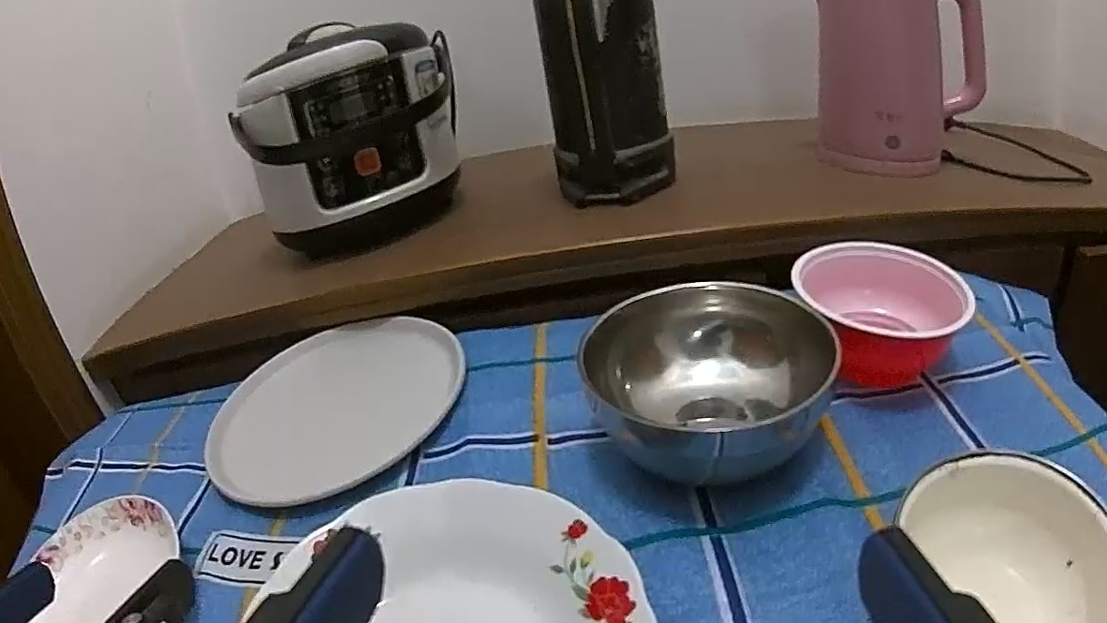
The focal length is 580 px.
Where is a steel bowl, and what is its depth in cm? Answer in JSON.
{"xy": [710, 382], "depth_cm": 31.6}
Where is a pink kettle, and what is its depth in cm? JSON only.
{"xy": [881, 111], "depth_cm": 48.2}
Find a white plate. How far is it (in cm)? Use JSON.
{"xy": [331, 411], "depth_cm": 36.2}
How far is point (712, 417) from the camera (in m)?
0.301
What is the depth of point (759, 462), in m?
0.242
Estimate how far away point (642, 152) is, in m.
0.478
